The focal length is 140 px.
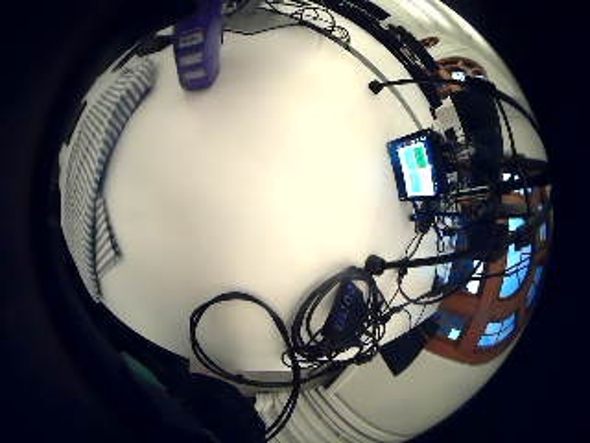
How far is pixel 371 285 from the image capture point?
0.662 feet

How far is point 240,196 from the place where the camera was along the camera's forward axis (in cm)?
15.1

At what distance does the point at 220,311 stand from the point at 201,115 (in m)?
0.246

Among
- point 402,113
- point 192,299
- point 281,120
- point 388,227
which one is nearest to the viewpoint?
point 192,299

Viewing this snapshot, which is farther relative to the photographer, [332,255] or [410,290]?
[410,290]

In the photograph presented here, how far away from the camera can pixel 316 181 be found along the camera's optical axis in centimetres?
18.7

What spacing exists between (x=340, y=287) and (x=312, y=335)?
8.7cm

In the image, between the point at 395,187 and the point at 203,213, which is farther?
the point at 395,187

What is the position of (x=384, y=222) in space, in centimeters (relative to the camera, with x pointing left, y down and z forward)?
(-16.2, 1.7, 24.0)

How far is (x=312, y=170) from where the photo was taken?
0.186m

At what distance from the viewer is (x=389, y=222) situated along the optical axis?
0.813 ft

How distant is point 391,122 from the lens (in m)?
0.286

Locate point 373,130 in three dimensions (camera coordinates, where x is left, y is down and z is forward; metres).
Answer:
(-0.157, -0.178, 0.246)

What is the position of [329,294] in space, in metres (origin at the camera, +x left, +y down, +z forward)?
(-0.046, 0.125, 0.193)

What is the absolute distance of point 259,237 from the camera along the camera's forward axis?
6.18 inches

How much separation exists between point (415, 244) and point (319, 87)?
17.19 inches

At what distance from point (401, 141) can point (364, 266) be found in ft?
0.861

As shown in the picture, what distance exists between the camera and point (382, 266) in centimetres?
20.3

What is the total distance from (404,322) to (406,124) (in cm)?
65.8

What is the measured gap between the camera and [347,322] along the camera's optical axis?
6.84 inches

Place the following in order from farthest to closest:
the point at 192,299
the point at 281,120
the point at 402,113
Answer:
the point at 402,113 > the point at 281,120 > the point at 192,299

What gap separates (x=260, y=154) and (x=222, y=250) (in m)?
0.123
